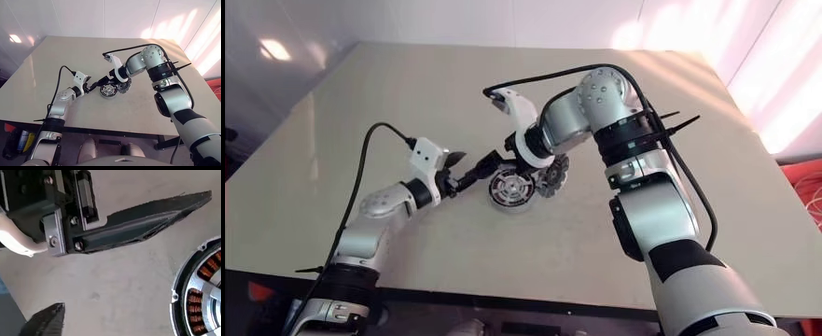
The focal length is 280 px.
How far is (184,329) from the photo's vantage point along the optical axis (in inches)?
7.56

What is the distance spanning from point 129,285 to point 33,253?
4.07 inches

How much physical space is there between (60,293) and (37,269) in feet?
0.13

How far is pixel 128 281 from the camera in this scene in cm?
24.1

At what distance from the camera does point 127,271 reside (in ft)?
0.79

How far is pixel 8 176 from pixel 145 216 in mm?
68

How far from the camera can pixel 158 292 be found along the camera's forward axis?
0.23 m

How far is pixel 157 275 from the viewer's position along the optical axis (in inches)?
8.94

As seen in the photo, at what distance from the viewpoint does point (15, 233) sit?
0.469 feet

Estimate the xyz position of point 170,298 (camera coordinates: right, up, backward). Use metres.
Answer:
(0.047, -0.036, -0.221)

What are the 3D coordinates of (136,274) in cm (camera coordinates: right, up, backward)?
(2.2, -1.8, -23.7)

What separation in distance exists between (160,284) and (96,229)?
103 mm

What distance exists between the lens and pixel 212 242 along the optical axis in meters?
0.18

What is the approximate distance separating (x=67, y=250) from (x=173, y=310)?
94 millimetres

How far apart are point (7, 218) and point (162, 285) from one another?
0.14 meters

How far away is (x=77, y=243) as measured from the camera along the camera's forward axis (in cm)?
14.1

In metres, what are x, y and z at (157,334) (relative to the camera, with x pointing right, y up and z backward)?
(0.038, -0.066, -0.228)

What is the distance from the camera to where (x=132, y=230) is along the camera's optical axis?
136 millimetres

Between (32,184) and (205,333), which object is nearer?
(32,184)
